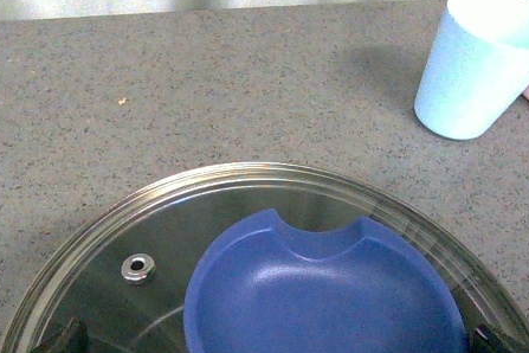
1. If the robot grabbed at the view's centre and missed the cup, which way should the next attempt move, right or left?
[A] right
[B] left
[A] right
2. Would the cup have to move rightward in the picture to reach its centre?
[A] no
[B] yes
[A] no
